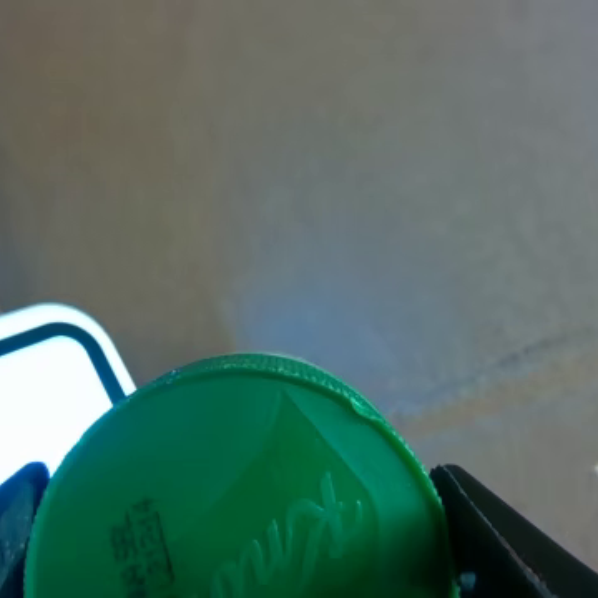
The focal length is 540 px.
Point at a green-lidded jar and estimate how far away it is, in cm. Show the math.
Pixel: (241, 489)
Endpoints: (53, 475), (426, 475)
Size in pixels = 426 - 53 = 373 px
Actual size ≈ 5.0 cm
Distance = focal length · actual size / size in pixels = 540 · 5.0 / 373 = 7.2 cm
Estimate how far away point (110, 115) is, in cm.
25.9
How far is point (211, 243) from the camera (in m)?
0.239
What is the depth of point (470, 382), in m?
0.195
